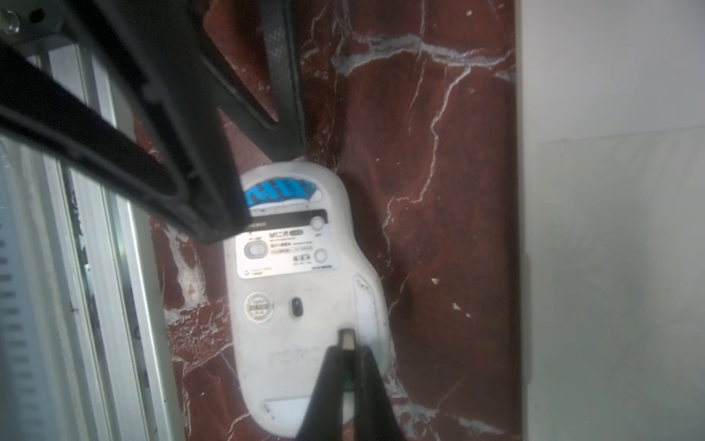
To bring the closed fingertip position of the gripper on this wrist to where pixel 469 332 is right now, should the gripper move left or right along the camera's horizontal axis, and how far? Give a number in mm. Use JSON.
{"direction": "right", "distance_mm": 59}

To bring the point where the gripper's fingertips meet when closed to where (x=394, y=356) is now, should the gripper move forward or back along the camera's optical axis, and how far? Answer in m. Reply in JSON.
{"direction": "forward", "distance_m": 0.033}

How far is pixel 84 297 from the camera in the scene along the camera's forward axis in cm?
16.1

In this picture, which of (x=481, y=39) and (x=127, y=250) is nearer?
(x=481, y=39)

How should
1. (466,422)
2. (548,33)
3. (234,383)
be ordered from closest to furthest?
(548,33)
(466,422)
(234,383)

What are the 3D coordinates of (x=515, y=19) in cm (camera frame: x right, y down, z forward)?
(6.9, -7.5, 10.1)

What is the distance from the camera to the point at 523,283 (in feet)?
0.35

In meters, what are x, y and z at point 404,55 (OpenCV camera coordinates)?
(0.027, -0.069, 0.113)

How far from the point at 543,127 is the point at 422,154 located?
0.154ft

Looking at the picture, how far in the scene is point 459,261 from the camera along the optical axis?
0.385 ft

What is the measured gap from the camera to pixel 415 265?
121mm

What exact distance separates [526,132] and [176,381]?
0.23m

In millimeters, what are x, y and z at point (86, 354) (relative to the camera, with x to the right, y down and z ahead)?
(-172, 85, 164)

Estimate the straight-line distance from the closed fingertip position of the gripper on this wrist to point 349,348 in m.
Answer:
0.005

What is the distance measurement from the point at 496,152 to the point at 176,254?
0.18 m

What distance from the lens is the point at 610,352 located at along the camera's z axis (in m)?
0.10

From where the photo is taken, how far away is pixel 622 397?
0.10 meters

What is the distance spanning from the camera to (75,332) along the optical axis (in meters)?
0.16

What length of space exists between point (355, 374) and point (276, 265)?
4.7 centimetres

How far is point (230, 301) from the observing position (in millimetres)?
101

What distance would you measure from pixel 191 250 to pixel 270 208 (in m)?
0.08

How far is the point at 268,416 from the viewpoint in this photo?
10.1 centimetres

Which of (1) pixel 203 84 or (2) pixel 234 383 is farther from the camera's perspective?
(2) pixel 234 383

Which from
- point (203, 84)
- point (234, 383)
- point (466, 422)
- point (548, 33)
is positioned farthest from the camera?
point (234, 383)

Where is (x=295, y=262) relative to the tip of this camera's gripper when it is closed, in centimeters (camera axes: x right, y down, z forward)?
(-2.1, -3.4, 0.3)

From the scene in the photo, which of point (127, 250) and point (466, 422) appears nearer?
point (466, 422)

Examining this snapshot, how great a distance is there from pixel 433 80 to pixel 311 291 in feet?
0.33
